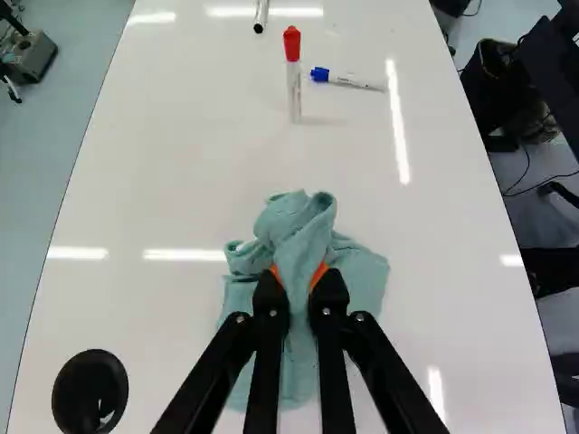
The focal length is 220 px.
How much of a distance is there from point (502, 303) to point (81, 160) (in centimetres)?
59.1

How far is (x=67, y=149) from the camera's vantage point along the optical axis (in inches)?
47.43

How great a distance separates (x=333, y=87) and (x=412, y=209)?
231 mm

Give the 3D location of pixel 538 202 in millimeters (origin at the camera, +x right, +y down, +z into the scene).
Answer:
(1289, -127, 1119)

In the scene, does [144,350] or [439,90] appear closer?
[144,350]

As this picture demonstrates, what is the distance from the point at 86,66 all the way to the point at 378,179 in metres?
2.168

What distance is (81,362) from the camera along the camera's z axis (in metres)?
0.230

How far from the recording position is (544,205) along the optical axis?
1.112 m

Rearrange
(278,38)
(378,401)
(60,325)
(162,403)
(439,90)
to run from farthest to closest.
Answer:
(278,38) → (439,90) → (60,325) → (162,403) → (378,401)

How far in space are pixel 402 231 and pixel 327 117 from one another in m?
0.199

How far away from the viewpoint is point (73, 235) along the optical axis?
0.276 metres

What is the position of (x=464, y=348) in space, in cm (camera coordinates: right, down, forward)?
(18.3, 13.5, 23.3)

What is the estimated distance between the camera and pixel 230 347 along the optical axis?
10.7 centimetres

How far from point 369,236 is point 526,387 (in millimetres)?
231

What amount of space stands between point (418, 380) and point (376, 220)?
0.181 m

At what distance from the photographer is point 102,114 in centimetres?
33.5

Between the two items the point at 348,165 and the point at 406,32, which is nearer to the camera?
the point at 348,165

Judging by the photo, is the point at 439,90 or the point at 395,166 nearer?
the point at 395,166

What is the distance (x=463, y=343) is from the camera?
0.235 metres

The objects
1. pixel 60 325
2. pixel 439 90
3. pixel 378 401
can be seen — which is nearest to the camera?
pixel 378 401

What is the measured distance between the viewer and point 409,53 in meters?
0.369

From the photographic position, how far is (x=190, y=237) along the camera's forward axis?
0.273 meters

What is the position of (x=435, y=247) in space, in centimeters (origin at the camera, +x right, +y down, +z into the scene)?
(17.1, 2.7, 26.7)
